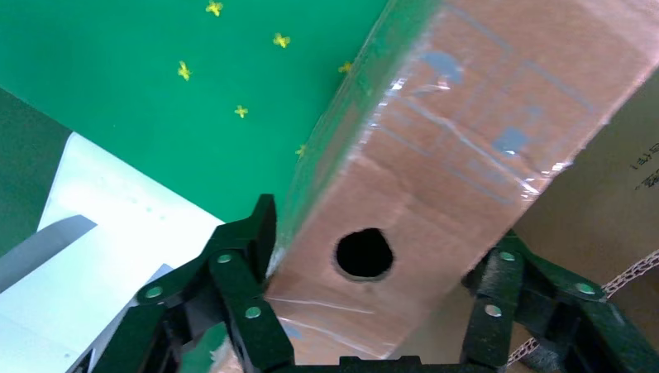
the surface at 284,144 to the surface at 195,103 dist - 94 millimetres
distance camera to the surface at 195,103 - 354 millimetres
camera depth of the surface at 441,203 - 106 millimetres
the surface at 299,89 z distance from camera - 334 millimetres
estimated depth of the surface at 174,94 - 353 millimetres
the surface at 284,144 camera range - 360 millimetres
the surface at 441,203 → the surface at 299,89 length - 254 millimetres
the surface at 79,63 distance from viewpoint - 353 millimetres
